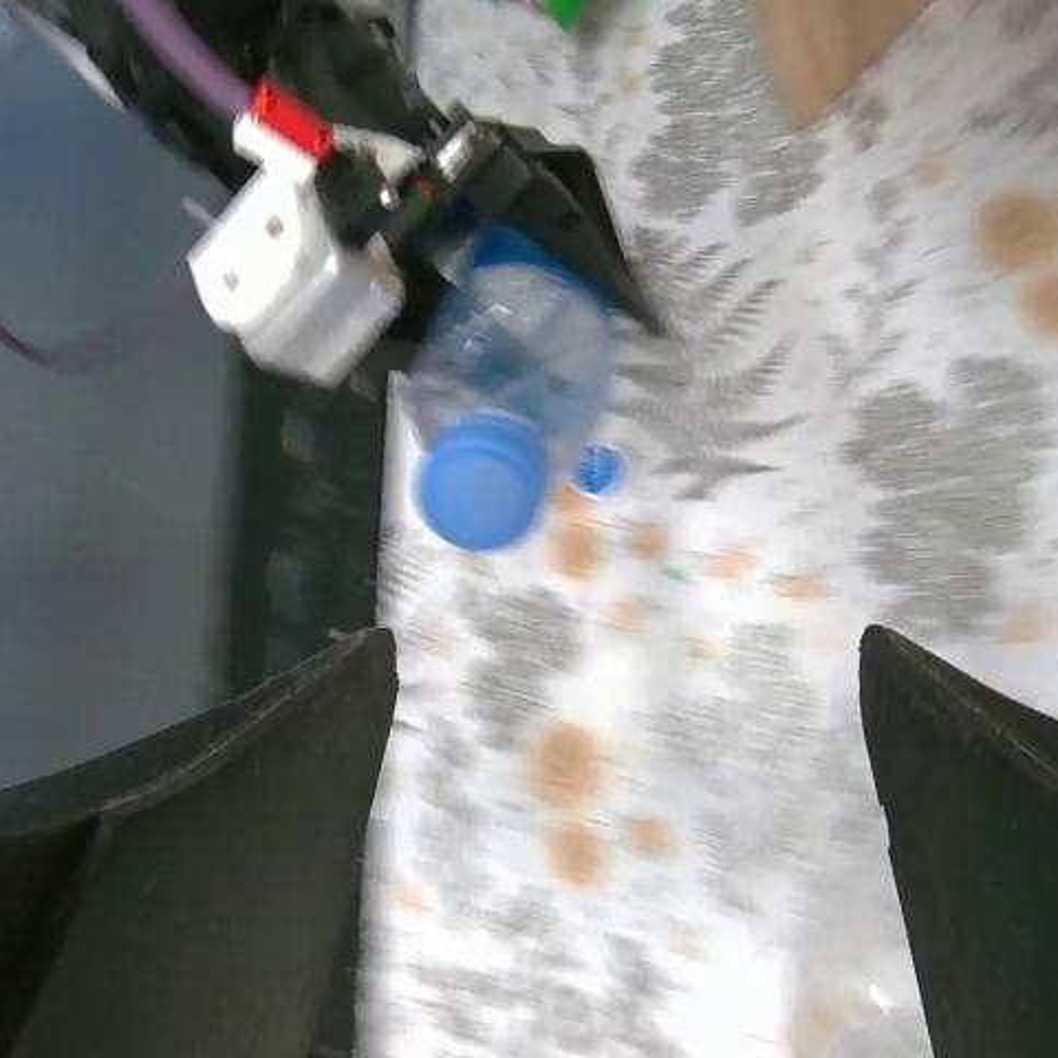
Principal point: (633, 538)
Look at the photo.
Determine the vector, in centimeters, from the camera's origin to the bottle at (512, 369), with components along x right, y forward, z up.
[-4.1, 29.0, 5.7]
